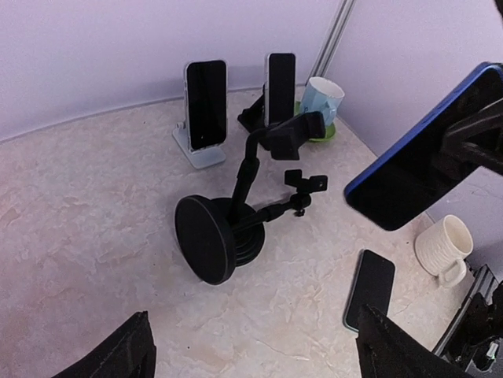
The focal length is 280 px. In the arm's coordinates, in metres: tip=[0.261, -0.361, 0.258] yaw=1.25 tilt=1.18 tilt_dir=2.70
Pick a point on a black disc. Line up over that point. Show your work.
Black disc: at (205, 235)
Going straight down, the gripper lands at: (199, 367)
Gap right in the image ≈ -0.009 m (measured in the arm's xy plane; from this camera angle, the point appears right of the landing spot)
Gap up in the image ≈ 0.139 m
Image right, in the arm's axes = (cos(yaw), sin(yaw)) = (cos(1.25), sin(1.25)) = (0.315, 0.949)
Image up, in the arm's axes = (-sin(yaw), cos(yaw)) = (-0.949, 0.315)
Move = gap right × image right + gap up × image up = -0.009 × (0.315, 0.949) + 0.139 × (-0.949, 0.315) = (-0.135, 0.035) m
New position = tip + move = (0.261, -0.361) + (-0.135, 0.035) = (0.126, -0.326) m
Distance to move = √((-0.135)² + 0.035²) = 0.139 m
Already lined up (within 0.02 m)? 0.139 ≥ 0.02, so no
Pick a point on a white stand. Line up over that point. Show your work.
White stand: at (205, 157)
Going straight down, the gripper lands at: (199, 367)
Gap right in the image ≈ -0.018 m (measured in the arm's xy plane; from this camera angle, the point appears right of the landing spot)
Gap up in the image ≈ 0.341 m
Image right, in the arm's axes = (cos(yaw), sin(yaw)) = (cos(1.25), sin(1.25)) = (0.315, 0.949)
Image up, in the arm's axes = (-sin(yaw), cos(yaw)) = (-0.949, 0.315)
Move = gap right × image right + gap up × image up = -0.018 × (0.315, 0.949) + 0.341 × (-0.949, 0.315) = (-0.329, 0.090) m
New position = tip + move = (0.261, -0.361) + (-0.329, 0.090) = (-0.068, -0.271) m
Distance to move = √((-0.329)² + 0.090²) = 0.341 m
Already lined up (within 0.02 m)? 0.341 ≥ 0.02, so no
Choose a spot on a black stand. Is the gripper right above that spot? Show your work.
Black stand: at (221, 232)
Going straight down, the gripper lands at: (199, 367)
Gap right in the image ≈ 0.005 m
Gap up in the image ≈ 0.130 m
Image right, in the arm's axes = (cos(yaw), sin(yaw)) = (cos(1.25), sin(1.25)) = (0.315, 0.949)
Image up, in the arm's axes = (-sin(yaw), cos(yaw)) = (-0.949, 0.315)
Move = gap right × image right + gap up × image up = 0.005 × (0.315, 0.949) + 0.130 × (-0.949, 0.315) = (-0.122, 0.046) m
New position = tip + move = (0.261, -0.361) + (-0.122, 0.046) = (0.139, -0.315) m
Distance to move = √((-0.122)² + 0.046²) = 0.130 m
Lined up (within 0.02 m)? 0.130 ≥ 0.02, so no
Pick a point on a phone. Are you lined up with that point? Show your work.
Phone: at (372, 283)
Going straight down, the gripper lands at: (199, 367)
Gap right in the image ≈ 0.265 m
Gap up in the image ≈ 0.120 m
Image right, in the arm's axes = (cos(yaw), sin(yaw)) = (cos(1.25), sin(1.25)) = (0.315, 0.949)
Image up, in the arm's axes = (-sin(yaw), cos(yaw)) = (-0.949, 0.315)
Move = gap right × image right + gap up × image up = 0.265 × (0.315, 0.949) + 0.120 × (-0.949, 0.315) = (-0.030, 0.289) m
New position = tip + move = (0.261, -0.361) + (-0.030, 0.289) = (0.231, -0.072) m
Distance to move = √((-0.030)² + 0.289²) = 0.291 m
Lined up (within 0.02 m)? 0.291 ≥ 0.02, so no
